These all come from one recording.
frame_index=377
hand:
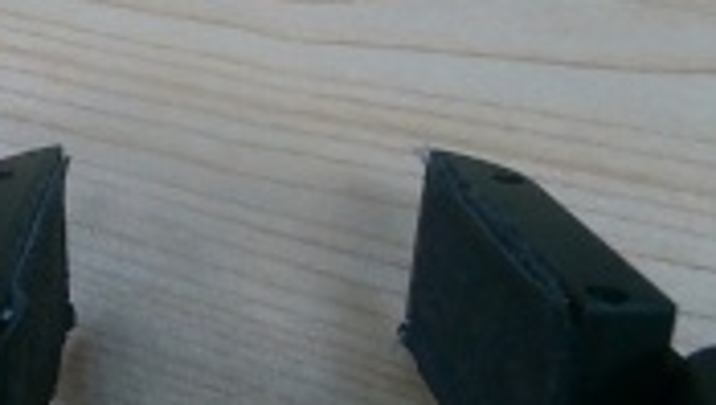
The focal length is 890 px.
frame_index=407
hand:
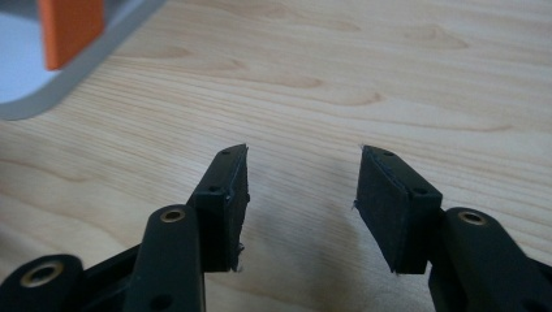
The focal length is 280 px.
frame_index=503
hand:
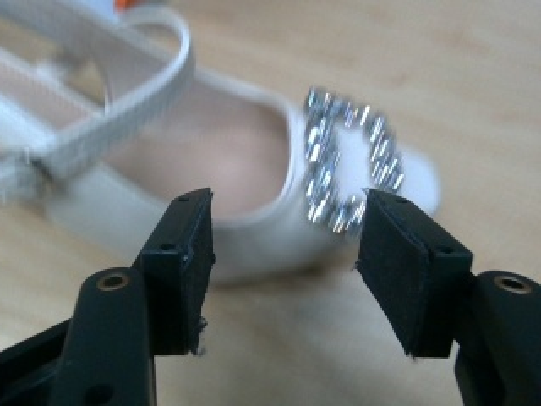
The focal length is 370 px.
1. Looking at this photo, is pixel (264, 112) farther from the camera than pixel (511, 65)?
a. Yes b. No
b
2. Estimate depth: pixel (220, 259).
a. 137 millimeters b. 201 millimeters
a
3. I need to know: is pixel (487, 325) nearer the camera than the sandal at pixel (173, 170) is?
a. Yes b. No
a
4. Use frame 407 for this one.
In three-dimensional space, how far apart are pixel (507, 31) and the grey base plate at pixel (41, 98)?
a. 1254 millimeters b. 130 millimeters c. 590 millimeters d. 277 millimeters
d
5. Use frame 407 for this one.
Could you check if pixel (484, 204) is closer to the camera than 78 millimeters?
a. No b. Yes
a
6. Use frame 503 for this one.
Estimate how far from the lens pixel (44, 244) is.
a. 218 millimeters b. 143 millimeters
b
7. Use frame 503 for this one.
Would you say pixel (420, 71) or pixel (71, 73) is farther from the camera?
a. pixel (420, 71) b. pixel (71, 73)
a
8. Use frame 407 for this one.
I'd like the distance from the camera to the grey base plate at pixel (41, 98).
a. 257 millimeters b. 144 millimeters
b
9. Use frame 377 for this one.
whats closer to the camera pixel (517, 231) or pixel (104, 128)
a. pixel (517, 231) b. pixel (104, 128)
a
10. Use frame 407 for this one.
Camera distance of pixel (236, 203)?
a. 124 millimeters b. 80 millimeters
b
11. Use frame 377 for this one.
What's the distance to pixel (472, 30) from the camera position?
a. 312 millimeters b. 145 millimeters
b
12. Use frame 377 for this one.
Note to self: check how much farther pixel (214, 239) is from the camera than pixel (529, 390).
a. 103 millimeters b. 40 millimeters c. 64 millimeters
b
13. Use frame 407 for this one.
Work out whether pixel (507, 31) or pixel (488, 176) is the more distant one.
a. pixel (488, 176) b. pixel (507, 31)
b
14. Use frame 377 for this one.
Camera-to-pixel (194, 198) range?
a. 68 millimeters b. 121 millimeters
b
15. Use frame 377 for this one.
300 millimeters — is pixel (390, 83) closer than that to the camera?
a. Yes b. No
a
